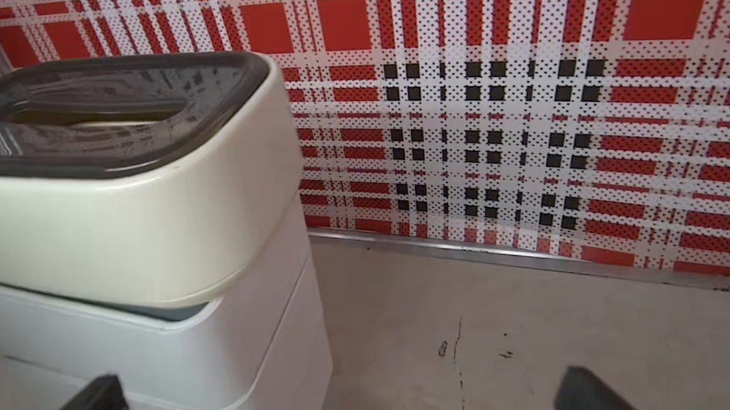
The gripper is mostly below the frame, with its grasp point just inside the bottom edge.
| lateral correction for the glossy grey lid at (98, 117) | Left. |
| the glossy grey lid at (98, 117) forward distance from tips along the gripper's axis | 13.2 cm. |
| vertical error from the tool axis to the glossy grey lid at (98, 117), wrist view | 0.7 cm up. |
